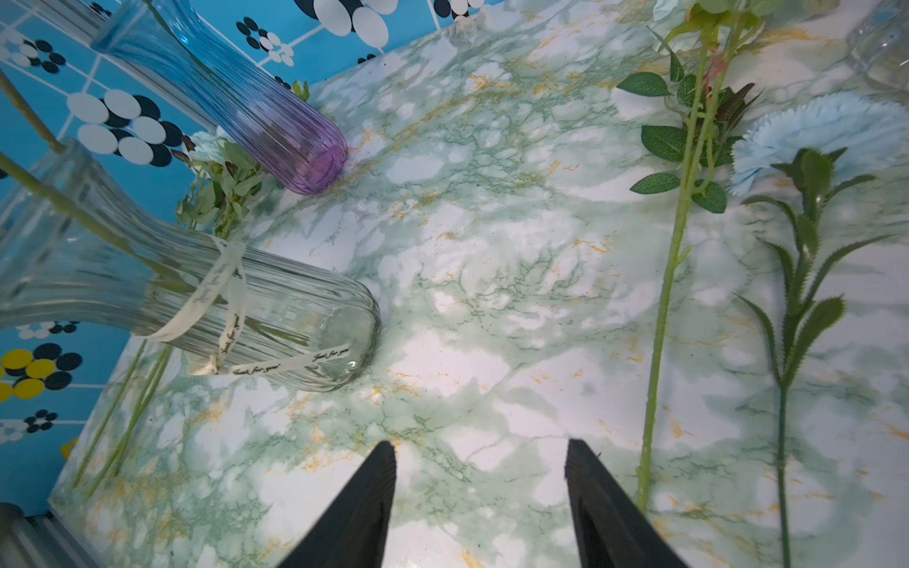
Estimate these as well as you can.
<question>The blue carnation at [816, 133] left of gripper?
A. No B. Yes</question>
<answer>A. No</answer>
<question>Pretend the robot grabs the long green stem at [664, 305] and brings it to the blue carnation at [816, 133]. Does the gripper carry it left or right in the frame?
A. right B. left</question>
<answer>A. right</answer>
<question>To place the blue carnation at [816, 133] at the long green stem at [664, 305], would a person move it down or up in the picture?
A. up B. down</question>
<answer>B. down</answer>
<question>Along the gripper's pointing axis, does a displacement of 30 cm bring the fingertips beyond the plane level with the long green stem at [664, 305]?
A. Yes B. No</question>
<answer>A. Yes</answer>
